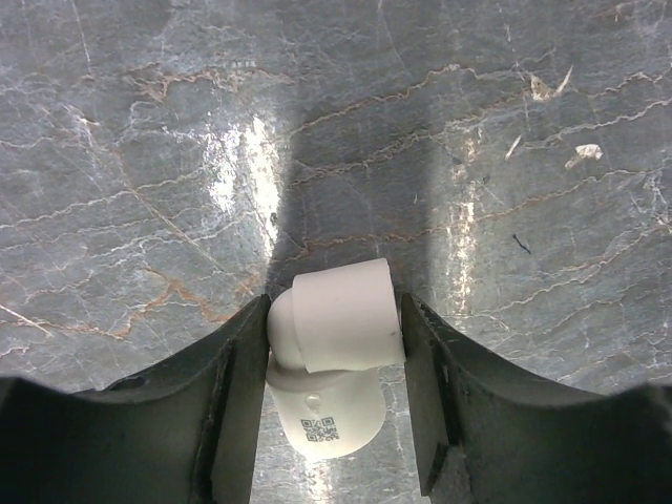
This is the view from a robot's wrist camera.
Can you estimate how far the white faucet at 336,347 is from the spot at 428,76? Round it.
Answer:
9 cm
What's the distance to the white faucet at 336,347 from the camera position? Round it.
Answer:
13 cm
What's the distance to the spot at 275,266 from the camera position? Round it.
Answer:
15 cm
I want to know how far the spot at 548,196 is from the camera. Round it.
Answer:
13 cm
